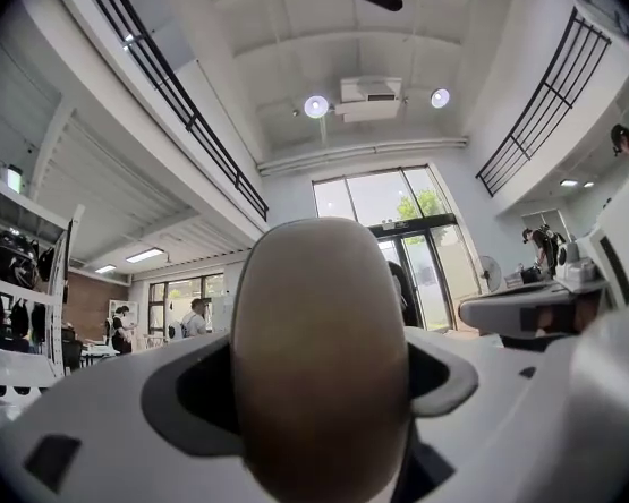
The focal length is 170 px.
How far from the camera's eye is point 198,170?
1.505 meters

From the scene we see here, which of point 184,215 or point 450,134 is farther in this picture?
point 450,134

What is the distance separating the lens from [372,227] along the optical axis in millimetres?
3870

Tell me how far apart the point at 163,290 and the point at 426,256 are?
23.226 feet

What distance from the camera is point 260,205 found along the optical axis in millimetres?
3677

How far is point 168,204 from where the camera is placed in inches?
73.14

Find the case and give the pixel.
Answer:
(317, 366)

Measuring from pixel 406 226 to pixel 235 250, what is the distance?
4.044m

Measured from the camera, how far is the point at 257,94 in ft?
9.668

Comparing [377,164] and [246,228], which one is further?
[377,164]

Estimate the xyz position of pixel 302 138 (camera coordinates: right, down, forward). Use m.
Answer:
(-0.351, -3.160, 4.265)

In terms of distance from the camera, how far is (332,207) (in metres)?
4.129

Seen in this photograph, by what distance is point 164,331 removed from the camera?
11.855ft

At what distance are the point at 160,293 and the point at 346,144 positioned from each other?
6.761 m

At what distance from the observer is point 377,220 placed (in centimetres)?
391.9

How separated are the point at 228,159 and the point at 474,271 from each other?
18.305 ft

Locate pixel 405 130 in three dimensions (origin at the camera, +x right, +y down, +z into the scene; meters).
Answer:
(2.660, -3.542, 4.045)

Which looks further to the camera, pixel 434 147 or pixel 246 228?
pixel 434 147
